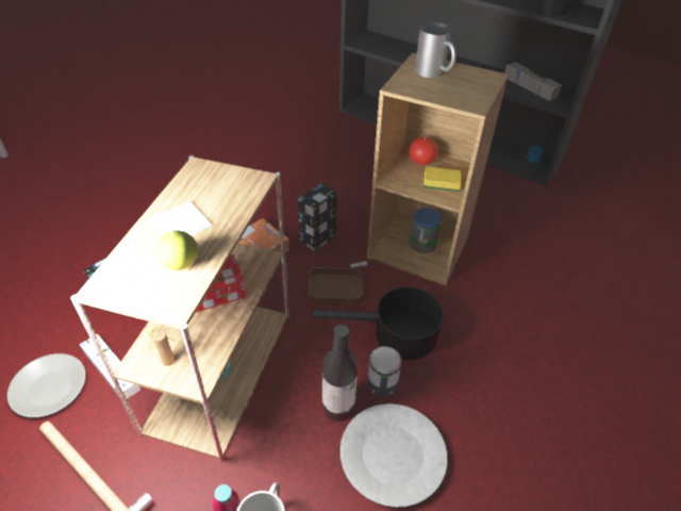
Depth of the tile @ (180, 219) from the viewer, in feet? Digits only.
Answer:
3.5
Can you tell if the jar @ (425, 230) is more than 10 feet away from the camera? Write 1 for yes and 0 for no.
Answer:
0
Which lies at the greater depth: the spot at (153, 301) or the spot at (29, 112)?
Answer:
spot at (29, 112)
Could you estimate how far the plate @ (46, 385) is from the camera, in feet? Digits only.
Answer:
4.4
